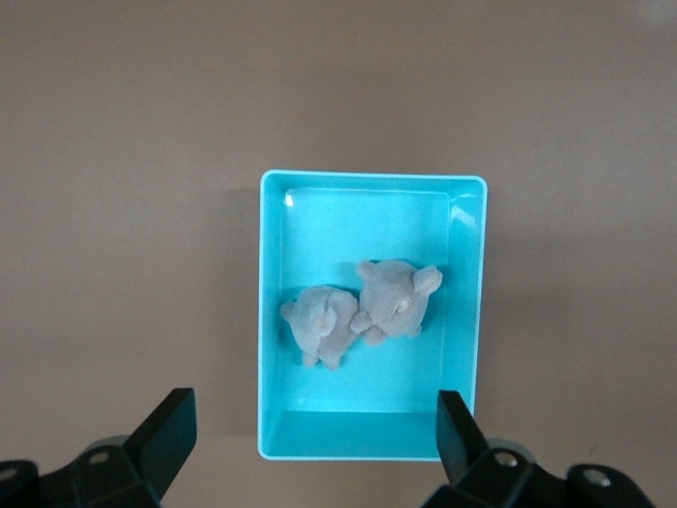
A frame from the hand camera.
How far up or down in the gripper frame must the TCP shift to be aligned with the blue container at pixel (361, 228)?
Up: 2.7 inches
